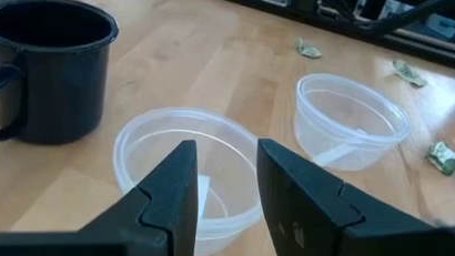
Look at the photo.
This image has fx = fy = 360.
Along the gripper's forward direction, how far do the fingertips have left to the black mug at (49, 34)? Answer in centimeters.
22.5 centimeters
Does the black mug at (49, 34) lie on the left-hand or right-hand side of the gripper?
left
